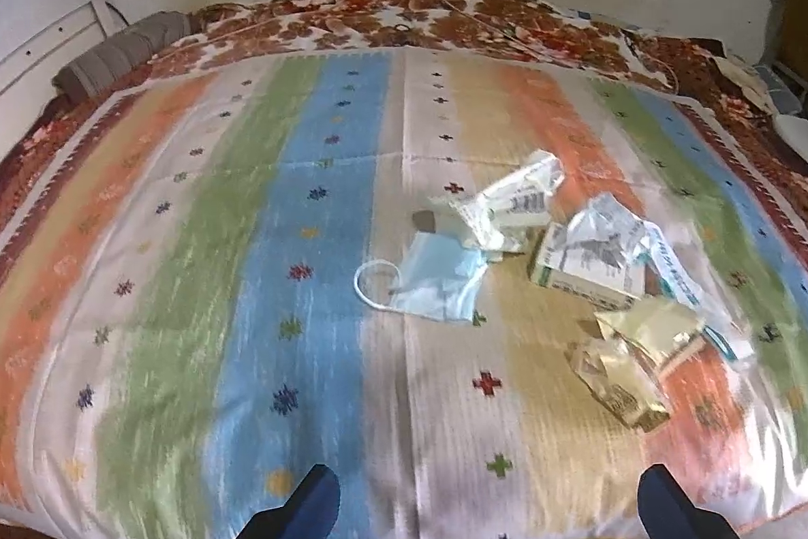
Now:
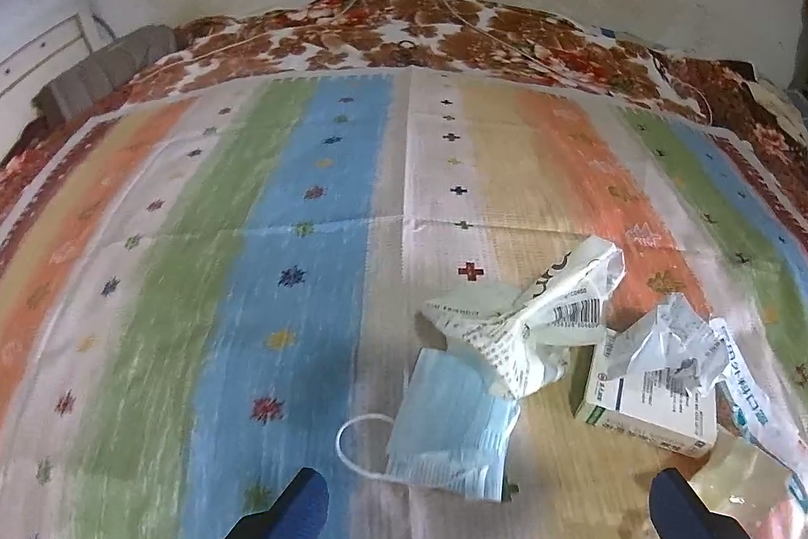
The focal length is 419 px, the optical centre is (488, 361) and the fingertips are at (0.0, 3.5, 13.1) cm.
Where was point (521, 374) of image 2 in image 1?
[485, 233]
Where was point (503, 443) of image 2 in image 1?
[474, 282]
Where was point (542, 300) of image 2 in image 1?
[498, 184]
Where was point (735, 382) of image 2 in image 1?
[666, 270]
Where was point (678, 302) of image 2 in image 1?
[606, 198]
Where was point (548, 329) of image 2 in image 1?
[507, 214]
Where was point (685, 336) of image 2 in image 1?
[610, 217]
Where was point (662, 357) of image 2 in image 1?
[593, 231]
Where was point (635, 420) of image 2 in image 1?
[576, 278]
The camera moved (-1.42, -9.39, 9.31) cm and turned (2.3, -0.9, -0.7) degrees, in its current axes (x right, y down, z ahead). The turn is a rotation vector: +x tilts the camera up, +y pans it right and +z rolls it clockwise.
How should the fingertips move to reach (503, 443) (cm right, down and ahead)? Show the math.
Match in image 1: (474, 282)
Lens distortion: small
With the camera's turn undone = (474, 282) rotated by (-2.3, 0.9, 0.7) degrees = (482, 299)
Parallax in y = 299 - 443 = -144 px
Pixels from centre = 299 - 361 = -62 px
Depth = (focal length · move down - pixels from centre · move ahead) / parallax = (419 · (-9.39) - (-62) · 9.31) / (-144) = (-3934.41 - (-577.22)) / (-144) = -3357.19 / (-144) = 23.3 cm
Right of the camera = (x - centre x) · depth / focal length = (503 - 488) · 23.3 / 419 = 0.8 cm
Down from the camera = (y - centre y) · depth / focal length = (443 - 361) · 23.3 / 419 = 4.6 cm
From the fingertips = (right, down, depth) - fingertips = (0.8, 4.6, 23.3) - (0.0, 3.5, 13.1) = (0.8, 1.1, 10.2) cm
Between the fingers? no
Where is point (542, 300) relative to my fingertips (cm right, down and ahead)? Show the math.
Match in image 1: (498, 184)
Lens distortion: too large to triangulate
Depth ≈ 22.0 cm
Right of the camera = (x - centre x) · depth / focal length = (542 - 488) · 22.0 / 419 = 2.8 cm
Down from the camera = (y - centre y) · depth / focal length = (300 - 361) · 22.0 / 419 = -3.2 cm
From the fingertips = (right, down, depth) - fingertips = (2.8, -3.2, 22.0) - (0.0, 3.5, 13.1) = (2.8, -6.7, 8.9) cm
Between the fingers? no
